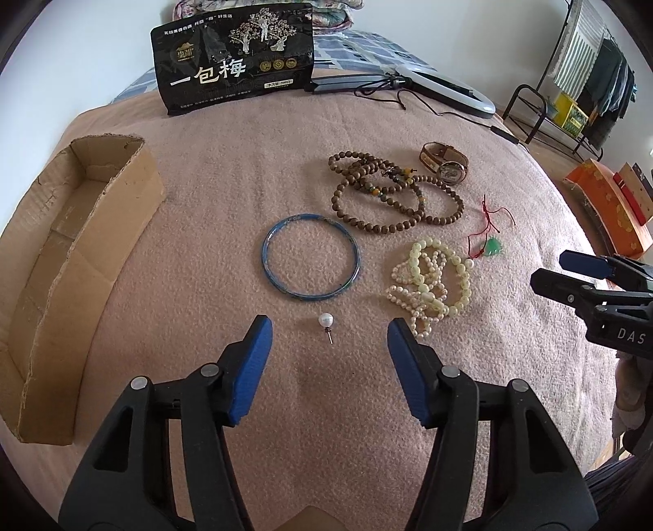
How far is the black snack bag at pixel (233, 57) from me, looking through this camera? Give it in mm. No need to be exact. Answer: 253 mm
Camera distance of the pearl stud at pixel (325, 321)? Give it in mm. No need to be exact. Answer: 150 mm
please estimate depth for pixel (145, 101)
Give it in mm. No need to be exact. Answer: 301 mm
How far is pixel (145, 87) from the black snack bag at pixel (233, 57)? Give it in mm. No need to be exact. Answer: 376 mm
